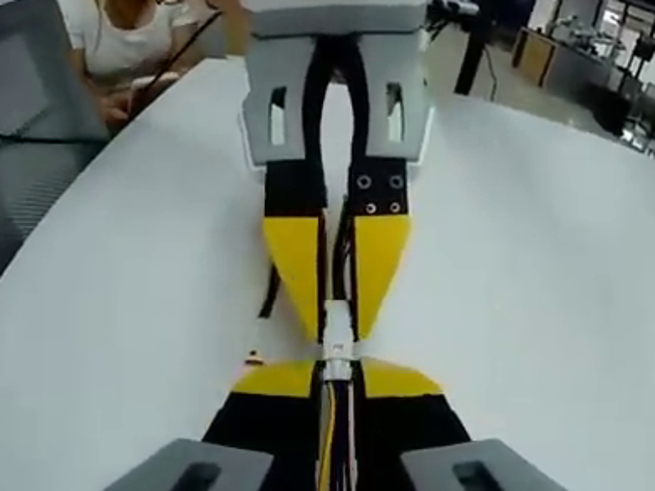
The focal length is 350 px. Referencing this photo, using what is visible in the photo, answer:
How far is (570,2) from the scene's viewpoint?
11.725 feet

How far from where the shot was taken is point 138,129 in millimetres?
314

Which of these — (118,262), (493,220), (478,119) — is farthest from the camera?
(478,119)

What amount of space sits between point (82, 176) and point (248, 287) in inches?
7.48

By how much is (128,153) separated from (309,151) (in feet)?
0.771

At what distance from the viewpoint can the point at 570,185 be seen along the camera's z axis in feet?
1.185

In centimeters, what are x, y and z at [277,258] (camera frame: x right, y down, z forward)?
(-1.8, 0.5, 13.0)

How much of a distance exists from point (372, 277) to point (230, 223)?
141 mm

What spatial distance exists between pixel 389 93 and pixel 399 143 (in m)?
0.023

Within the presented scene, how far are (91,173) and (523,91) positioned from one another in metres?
4.078

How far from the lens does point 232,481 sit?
0.173ft

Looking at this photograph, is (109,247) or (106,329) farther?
(109,247)

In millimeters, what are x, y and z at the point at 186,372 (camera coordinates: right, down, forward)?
(-70, 65, 160)

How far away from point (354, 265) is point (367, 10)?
97 millimetres

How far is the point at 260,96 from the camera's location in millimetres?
136

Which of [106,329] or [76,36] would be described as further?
[76,36]

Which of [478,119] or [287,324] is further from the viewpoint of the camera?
[478,119]

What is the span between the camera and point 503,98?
278.9 cm

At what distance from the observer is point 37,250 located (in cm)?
18.8

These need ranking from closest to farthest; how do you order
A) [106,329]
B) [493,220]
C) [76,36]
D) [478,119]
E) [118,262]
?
1. [106,329]
2. [118,262]
3. [493,220]
4. [478,119]
5. [76,36]

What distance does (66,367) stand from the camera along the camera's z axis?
0.143 meters

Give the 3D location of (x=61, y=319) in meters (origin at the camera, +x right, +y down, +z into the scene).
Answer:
(-0.154, 0.048, 0.161)

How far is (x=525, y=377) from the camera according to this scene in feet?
0.583
